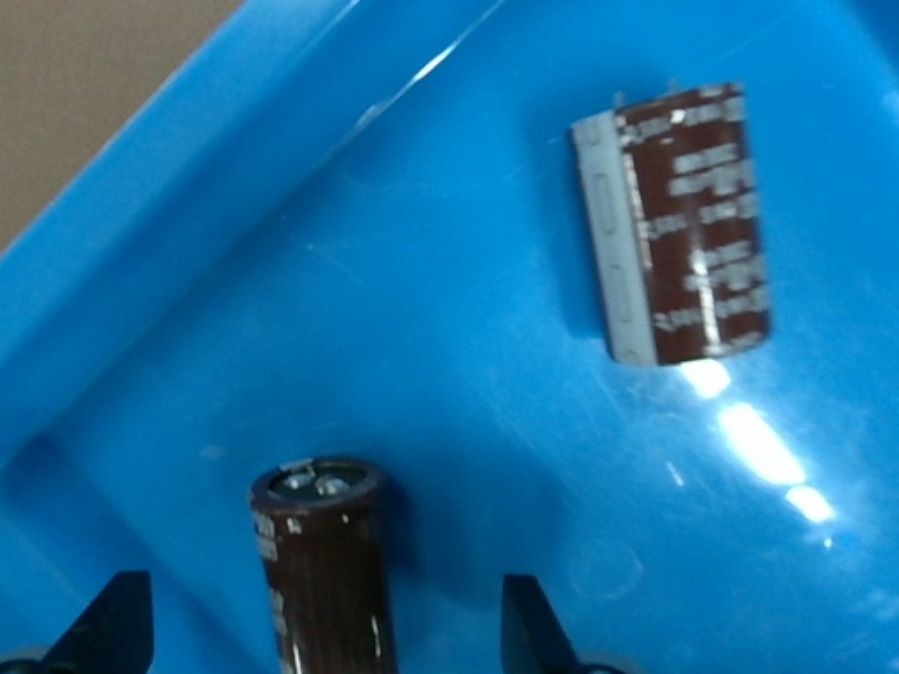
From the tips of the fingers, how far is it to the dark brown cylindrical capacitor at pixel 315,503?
4.7 cm
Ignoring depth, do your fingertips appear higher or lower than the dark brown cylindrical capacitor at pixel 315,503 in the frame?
lower
